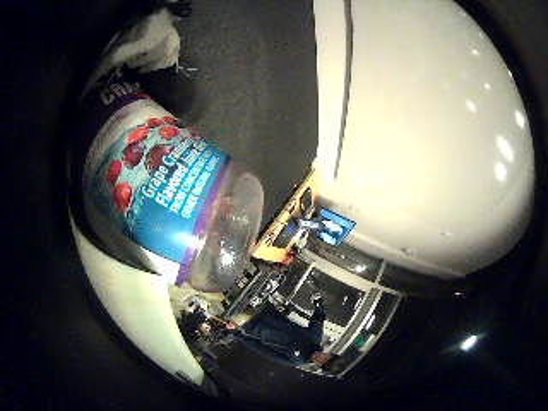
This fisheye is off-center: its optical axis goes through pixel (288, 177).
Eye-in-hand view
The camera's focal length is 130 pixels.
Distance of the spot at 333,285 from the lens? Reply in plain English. I'd estimate 2.510 meters.
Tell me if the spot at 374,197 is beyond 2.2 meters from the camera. Nope
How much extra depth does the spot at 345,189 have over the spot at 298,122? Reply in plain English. Depth difference is 0.504 meters.
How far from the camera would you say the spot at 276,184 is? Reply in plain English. Maybe 0.590 meters.
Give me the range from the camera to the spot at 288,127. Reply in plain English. Around 0.527 meters.
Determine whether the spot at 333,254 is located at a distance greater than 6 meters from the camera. Nope
